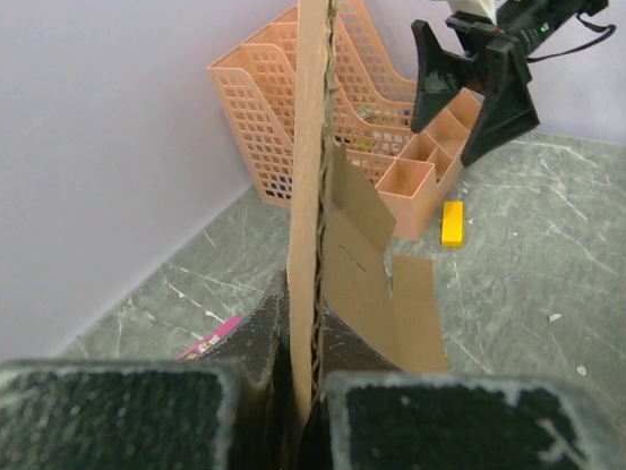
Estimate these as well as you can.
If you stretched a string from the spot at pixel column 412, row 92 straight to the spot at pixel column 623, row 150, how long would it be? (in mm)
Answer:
373 mm
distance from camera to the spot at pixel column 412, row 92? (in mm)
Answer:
882 mm
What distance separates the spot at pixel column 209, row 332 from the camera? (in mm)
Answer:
655 mm
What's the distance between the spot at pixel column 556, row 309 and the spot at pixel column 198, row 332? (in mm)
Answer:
486 mm
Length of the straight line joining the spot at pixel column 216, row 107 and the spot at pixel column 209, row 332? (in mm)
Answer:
400 mm
